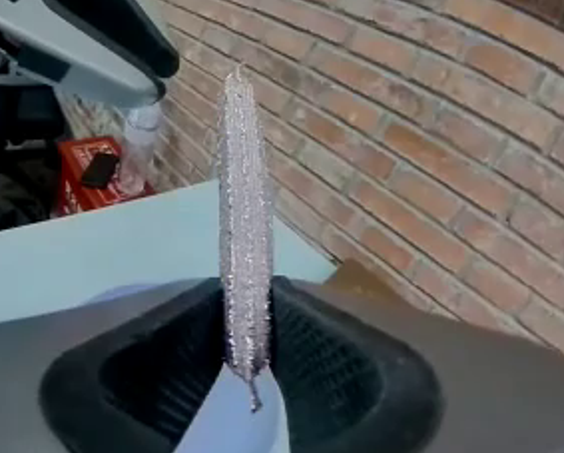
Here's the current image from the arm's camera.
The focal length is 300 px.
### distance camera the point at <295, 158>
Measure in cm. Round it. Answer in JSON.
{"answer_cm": 58}

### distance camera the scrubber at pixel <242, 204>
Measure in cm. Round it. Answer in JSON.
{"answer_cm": 11}

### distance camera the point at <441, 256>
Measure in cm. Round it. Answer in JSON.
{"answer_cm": 50}

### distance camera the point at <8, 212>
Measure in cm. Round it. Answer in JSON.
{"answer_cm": 63}

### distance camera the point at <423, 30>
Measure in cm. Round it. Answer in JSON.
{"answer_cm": 39}

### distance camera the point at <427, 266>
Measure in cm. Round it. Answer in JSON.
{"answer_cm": 52}

